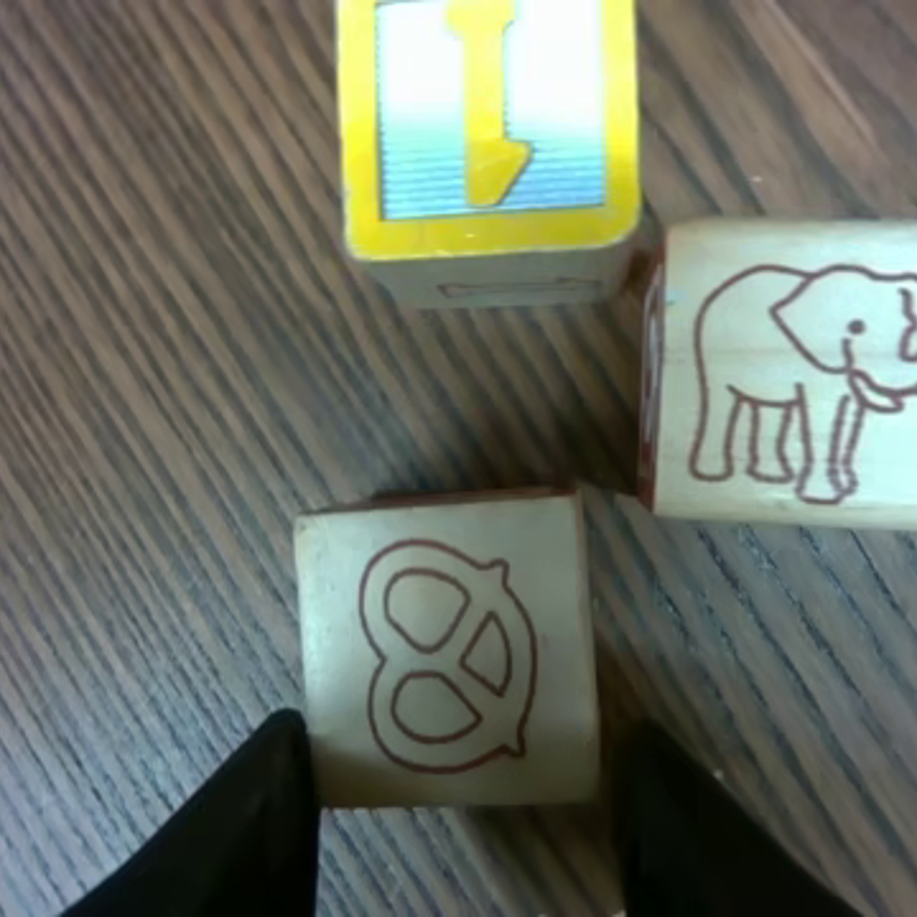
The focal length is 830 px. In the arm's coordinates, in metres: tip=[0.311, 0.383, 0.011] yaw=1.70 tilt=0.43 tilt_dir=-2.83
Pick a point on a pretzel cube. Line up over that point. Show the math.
Pretzel cube: at (441, 648)
Spot straight below the gripper: (485, 758)
Gap right in the image ~ -0.003 m
Gap up in the image ~ 0.016 m
Image right, in the arm's axes = (cos(yaw), sin(yaw)) = (cos(1.70), sin(1.70)) = (-0.129, 0.992)
Image up, in the arm's axes = (-sin(yaw), cos(yaw)) = (-0.992, -0.129)
Move = gap right * image right + gap up * image up = -0.003 * (-0.129, 0.992) + 0.016 * (-0.992, -0.129) = (-0.015, -0.005) m
Goal = tip + move = (0.311, 0.383) + (-0.015, -0.005) = (0.296, 0.378) m
Distance to move = sqrt((-0.015)**2 + (-0.005)**2) = 0.016 m
Lined up before the move (within 0.02 m)? 0.016 < 0.02, so yes
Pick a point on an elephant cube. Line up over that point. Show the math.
Elephant cube: at (816, 370)
Spot straight below the gripper: (485, 758)
Gap right in the image ~ 0.033 m
Gap up in the image ~ 0.043 m
Image right, in the arm's axes = (cos(yaw), sin(yaw)) = (cos(1.70), sin(1.70)) = (-0.129, 0.992)
Image up, in the arm's axes = (-sin(yaw), cos(yaw)) = (-0.992, -0.129)
Move = gap right * image right + gap up * image up = 0.033 * (-0.129, 0.992) + 0.043 * (-0.992, -0.129) = (-0.047, 0.027) m
Goal = tip + move = (0.311, 0.383) + (-0.047, 0.027) = (0.264, 0.410) m
Distance to move = sqrt((-0.047)**2 + 0.027**2) = 0.054 m
Lined up before the move (within 0.02 m)? 0.054 >= 0.02, so no
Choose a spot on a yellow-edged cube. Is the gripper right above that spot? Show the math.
Yellow-edged cube: at (492, 128)
Spot straight below the gripper: (485, 758)
Gap right in the image ~ 0.002 m
Gap up in the image ~ 0.067 m
Image right, in the arm's axes = (cos(yaw), sin(yaw)) = (cos(1.70), sin(1.70)) = (-0.129, 0.992)
Image up, in the arm's axes = (-sin(yaw), cos(yaw)) = (-0.992, -0.129)
Move = gap right * image right + gap up * image up = 0.002 * (-0.129, 0.992) + 0.067 * (-0.992, -0.129) = (-0.067, -0.007) m
Goal = tip + move = (0.311, 0.383) + (-0.067, -0.007) = (0.244, 0.376) m
Distance to move = sqrt((-0.067)**2 + (-0.007)**2) = 0.067 m
Lined up (within 0.02 m)? 0.067 >= 0.02, so no
